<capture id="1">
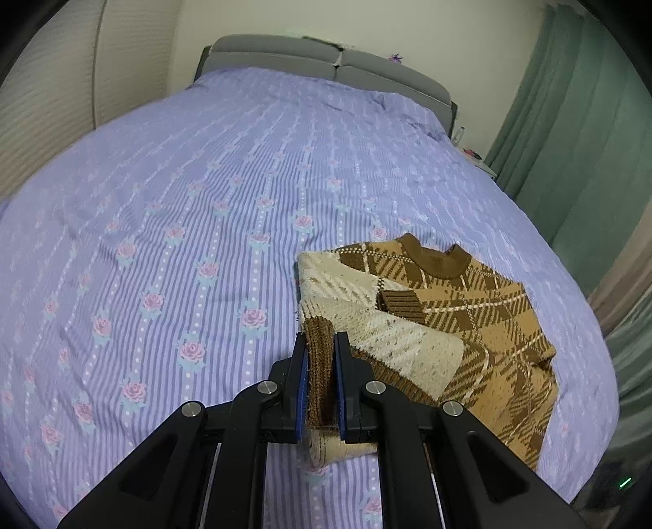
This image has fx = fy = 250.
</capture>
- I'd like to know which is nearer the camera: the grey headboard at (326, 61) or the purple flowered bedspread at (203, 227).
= purple flowered bedspread
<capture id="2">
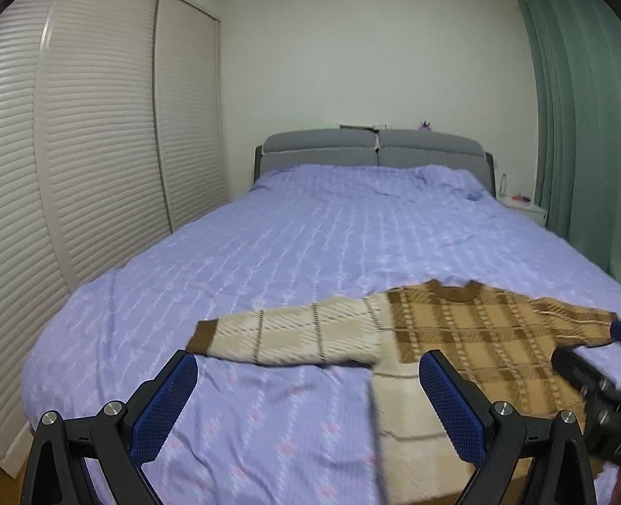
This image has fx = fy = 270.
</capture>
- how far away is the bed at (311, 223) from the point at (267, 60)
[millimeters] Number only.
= 1932
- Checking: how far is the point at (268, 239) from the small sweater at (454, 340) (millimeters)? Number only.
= 589
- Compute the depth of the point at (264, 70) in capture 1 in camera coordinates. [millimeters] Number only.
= 1081
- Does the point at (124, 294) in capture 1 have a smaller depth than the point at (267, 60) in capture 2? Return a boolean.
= True
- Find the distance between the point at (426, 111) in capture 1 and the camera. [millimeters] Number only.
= 1027
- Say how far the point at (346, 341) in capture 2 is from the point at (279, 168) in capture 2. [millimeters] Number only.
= 1703
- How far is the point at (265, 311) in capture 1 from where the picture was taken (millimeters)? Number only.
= 220
